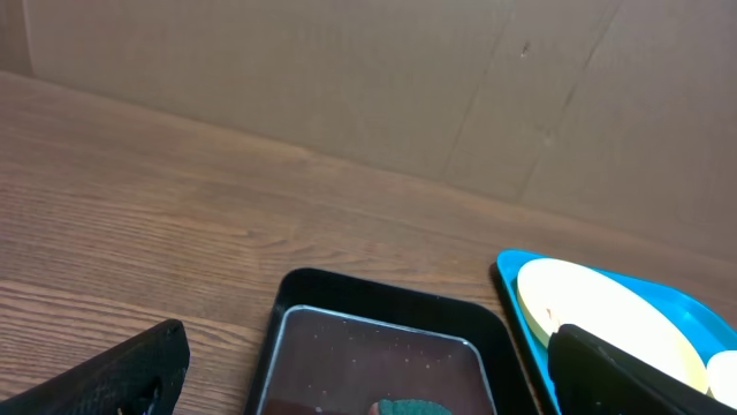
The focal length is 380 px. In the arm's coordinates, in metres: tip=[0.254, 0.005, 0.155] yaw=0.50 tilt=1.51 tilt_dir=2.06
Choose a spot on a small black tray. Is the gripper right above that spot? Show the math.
Small black tray: at (316, 288)
Going straight down, the gripper lands: below the image
Gap right in the image ≈ -0.005 m
Gap up in the image ≈ 0.168 m
Image right, in the arm's axes = (cos(yaw), sin(yaw)) = (cos(0.50), sin(0.50)) = (0.878, 0.479)
Image up, in the arm's axes = (-sin(yaw), cos(yaw)) = (-0.479, 0.878)
Move = gap right × image right + gap up × image up = -0.005 × (0.878, 0.479) + 0.168 × (-0.479, 0.878) = (-0.085, 0.145) m
Goal = tip + move = (0.254, 0.005) + (-0.085, 0.145) = (0.169, 0.150) m
Length of the move = √((-0.085)² + 0.145²) = 0.168 m
Lined up (within 0.02 m)? 0.168 ≥ 0.02, so no
